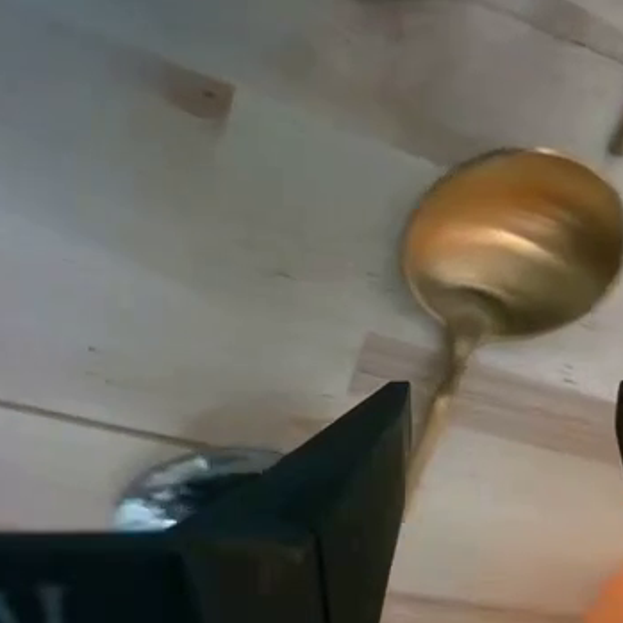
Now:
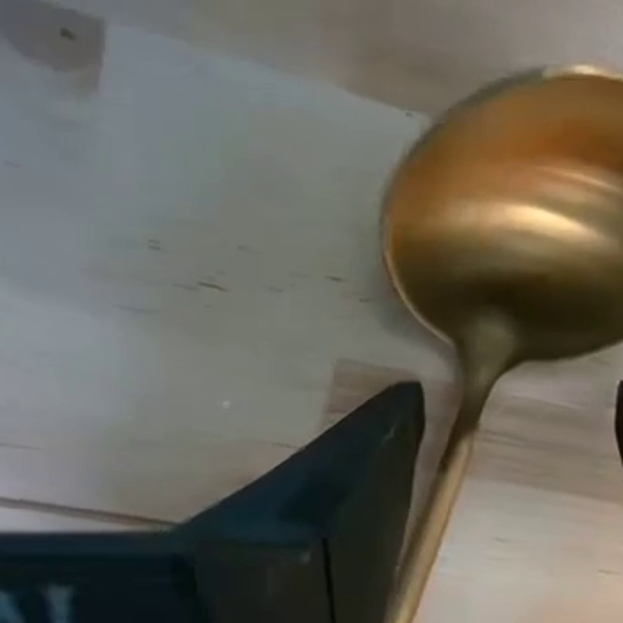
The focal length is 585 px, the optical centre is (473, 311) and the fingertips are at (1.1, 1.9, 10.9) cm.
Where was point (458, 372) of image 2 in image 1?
[446, 345]
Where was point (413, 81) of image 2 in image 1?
[439, 144]
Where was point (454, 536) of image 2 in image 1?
[434, 470]
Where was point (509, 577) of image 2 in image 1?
[474, 504]
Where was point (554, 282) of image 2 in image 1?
[517, 287]
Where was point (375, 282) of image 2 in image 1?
[396, 278]
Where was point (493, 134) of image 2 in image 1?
[484, 187]
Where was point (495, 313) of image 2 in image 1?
[475, 304]
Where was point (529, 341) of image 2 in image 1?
[497, 326]
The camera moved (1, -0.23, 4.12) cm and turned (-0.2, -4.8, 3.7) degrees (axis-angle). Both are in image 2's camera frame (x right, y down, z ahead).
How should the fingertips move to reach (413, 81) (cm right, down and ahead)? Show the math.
Match in image 1: (439, 144)
Lens distortion: small
Without the rotation = (439, 144) rotated by (0.2, 4.8, -3.7) degrees = (477, 143)
Shift in x = 477 - 413 = 64 px
Pixels from centre = 477 - 473 = 4 px
Depth = (focal length · move right - pixels from centre · move ahead) / shift = (585 · 1 - 4 · 4.12) / 64 = (585 - 16.48) / 64 = 568.52 / 64 = 8.9 cm
Right of the camera = (x - centre x) · depth / focal length = (413 - 473) · 8.9 / 585 = -0.9 cm
Down from the camera = (y - centre y) · depth / focal length = (81 - 311) · 8.9 / 585 = -3.5 cm
Offset = (right, down, depth) - fingertips = (-0.9, -3.5, 8.9) - (1.1, 1.9, 10.9) = (-2.0, -5.4, -2.0) cm
Between the fingers? no
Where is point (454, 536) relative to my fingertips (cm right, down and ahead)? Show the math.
Match in image 1: (434, 470)
Lens distortion: small
Without the rotation = (434, 470) rotated by (0.2, 4.8, -3.7) degrees = (493, 468)
Shift in y = 468 - 536 = -68 px
Pixels from centre = 468 - 311 = 157 px
Depth = (focal length · move down - pixels from centre · move ahead) / shift = (585 · (-0.23) - 157 · 4.12) / (-68) = (-134.55 - 646.84) / (-68) = -781.39 / (-68) = 11.5 cm
Right of the camera = (x - centre x) · depth / focal length = (454 - 473) · 11.5 / 585 = -0.4 cm
Down from the camera = (y - centre y) · depth / focal length = (536 - 311) · 11.5 / 585 = 4.4 cm
Offset = (right, down, depth) - fingertips = (-0.4, 4.4, 11.5) - (1.1, 1.9, 10.9) = (-1.5, 2.5, 0.6) cm
Between the fingers? no
